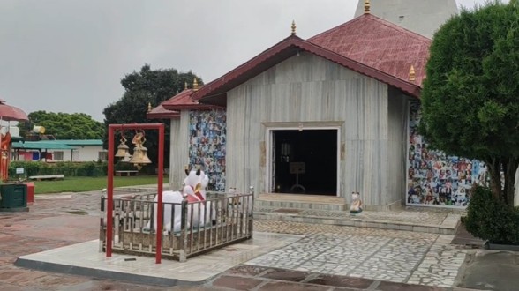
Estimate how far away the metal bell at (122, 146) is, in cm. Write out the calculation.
Edges: (124, 136), (117, 157)
Actual size ≈ 35.3 cm
Apparent size = sqrt((124 - 117)^2 + (157 - 136)^2) = 22 px
Focal length ≈ 490 px
Depth = focal length * actual size / apparent size = 490 * 35.3 / 22 = 786.2 cm
